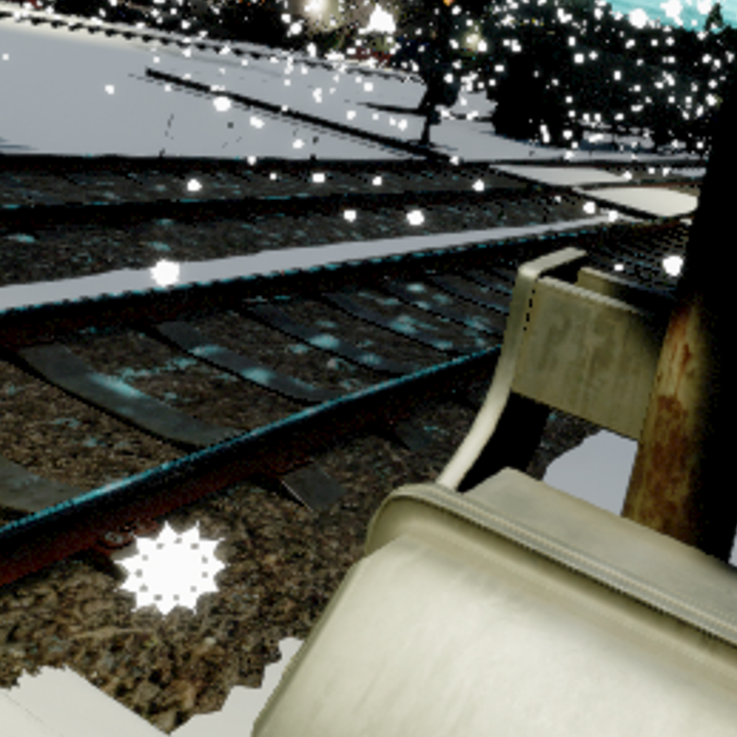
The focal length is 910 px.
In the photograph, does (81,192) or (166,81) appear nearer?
(81,192)

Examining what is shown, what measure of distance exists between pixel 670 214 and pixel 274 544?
14662mm

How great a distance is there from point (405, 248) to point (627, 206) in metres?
7.64

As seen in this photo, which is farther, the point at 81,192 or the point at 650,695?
the point at 81,192

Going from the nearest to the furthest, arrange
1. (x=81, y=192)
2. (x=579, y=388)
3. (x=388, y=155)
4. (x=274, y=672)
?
(x=579, y=388)
(x=274, y=672)
(x=81, y=192)
(x=388, y=155)

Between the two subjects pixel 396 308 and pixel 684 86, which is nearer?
pixel 396 308

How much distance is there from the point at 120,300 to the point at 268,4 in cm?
5606

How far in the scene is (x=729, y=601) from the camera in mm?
1192

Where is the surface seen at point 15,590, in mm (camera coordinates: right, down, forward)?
(-1304, 787, 4295)

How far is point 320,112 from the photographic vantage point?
22.8m

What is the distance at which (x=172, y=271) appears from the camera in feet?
18.1

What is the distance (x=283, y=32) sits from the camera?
1898 inches

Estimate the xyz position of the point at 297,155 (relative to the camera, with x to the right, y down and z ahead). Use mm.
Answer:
(-1262, -4030, 17194)

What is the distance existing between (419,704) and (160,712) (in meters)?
2.98

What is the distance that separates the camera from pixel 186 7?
1844 inches

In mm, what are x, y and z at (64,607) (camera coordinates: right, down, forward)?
(-1104, 849, 4220)

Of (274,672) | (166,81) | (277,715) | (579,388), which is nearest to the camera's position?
(277,715)

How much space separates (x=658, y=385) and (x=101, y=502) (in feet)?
11.5

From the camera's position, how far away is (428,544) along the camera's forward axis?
1.23 metres

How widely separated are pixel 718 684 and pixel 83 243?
8673 millimetres

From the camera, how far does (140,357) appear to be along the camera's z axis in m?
6.75

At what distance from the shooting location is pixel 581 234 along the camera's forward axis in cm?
1290

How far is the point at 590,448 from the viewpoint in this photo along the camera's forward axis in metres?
6.62
